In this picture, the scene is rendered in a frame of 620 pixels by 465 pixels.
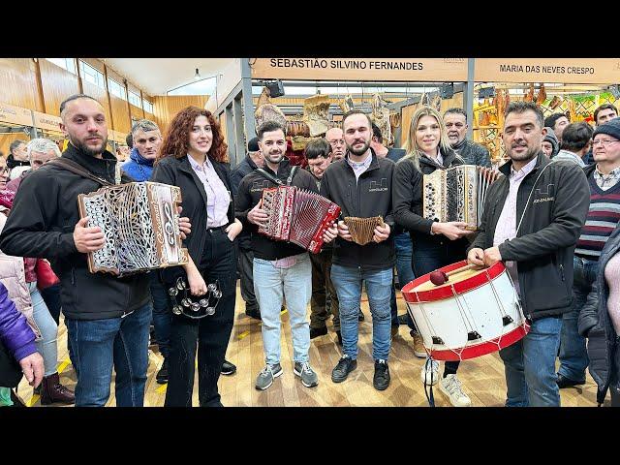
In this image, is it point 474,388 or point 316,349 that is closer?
point 474,388

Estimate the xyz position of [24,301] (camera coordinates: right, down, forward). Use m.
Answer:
(-1.85, 0.45, 2.51)

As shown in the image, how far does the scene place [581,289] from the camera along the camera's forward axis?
8.54 feet

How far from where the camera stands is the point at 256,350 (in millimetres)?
3625

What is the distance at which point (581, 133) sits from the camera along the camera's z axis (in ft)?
10.4

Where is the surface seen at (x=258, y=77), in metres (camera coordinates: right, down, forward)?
(-0.51, -1.54, 3.83)

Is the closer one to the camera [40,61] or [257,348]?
[257,348]

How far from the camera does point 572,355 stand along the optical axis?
282 cm

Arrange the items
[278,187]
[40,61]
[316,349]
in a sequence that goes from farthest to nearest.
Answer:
[40,61] > [316,349] > [278,187]

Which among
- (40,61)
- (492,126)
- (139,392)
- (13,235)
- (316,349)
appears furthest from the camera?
(40,61)

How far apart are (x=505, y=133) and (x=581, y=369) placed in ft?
6.41

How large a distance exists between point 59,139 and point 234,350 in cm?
722

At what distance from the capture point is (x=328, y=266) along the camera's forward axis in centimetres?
391

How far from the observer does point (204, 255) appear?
219 centimetres

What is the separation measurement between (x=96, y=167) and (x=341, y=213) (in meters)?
1.59

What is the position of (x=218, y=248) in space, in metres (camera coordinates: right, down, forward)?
(-0.53, 0.09, 2.24)

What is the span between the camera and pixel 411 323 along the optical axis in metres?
3.59

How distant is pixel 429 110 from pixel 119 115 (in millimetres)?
16732

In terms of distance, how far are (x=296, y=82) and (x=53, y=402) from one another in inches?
149

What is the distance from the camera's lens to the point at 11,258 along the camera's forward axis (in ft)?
7.91

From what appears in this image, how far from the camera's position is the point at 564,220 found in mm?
1802

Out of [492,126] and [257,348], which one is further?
[492,126]

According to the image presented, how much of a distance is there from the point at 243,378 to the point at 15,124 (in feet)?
20.2
